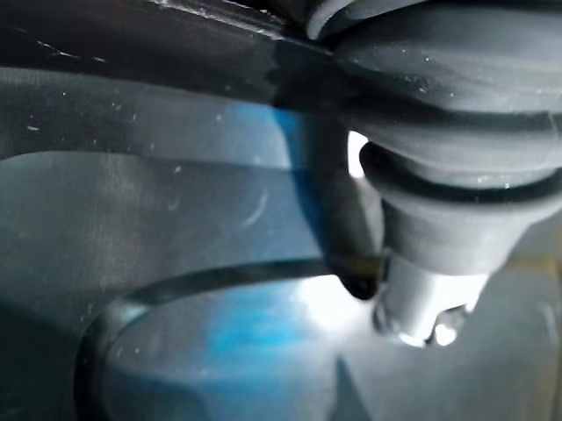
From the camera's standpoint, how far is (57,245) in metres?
0.077

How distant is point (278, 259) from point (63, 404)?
8.4cm

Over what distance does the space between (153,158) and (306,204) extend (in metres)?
0.054

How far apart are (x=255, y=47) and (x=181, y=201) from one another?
0.165 feet

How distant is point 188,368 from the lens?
9.5 centimetres

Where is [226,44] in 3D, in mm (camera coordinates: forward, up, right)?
(70, 46, -17)

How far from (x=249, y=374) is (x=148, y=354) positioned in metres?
0.037

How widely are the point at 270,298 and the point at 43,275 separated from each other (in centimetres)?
7.0

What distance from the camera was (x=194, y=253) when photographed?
0.298 ft

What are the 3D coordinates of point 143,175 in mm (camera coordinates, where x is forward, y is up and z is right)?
(81, 13, -45)

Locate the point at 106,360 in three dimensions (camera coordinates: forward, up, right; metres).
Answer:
(0.086, -0.046, -0.059)

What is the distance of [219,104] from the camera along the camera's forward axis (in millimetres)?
83

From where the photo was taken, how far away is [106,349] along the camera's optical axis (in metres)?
0.086

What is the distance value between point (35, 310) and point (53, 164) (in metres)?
0.043

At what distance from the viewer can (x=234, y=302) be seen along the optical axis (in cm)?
9.7

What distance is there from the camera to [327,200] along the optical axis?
4.11 inches

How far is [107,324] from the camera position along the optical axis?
3.35 inches

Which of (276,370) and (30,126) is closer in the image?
(30,126)

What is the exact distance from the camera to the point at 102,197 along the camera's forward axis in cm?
7.9

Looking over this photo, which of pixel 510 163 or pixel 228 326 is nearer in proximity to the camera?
pixel 510 163

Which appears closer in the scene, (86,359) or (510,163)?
(510,163)
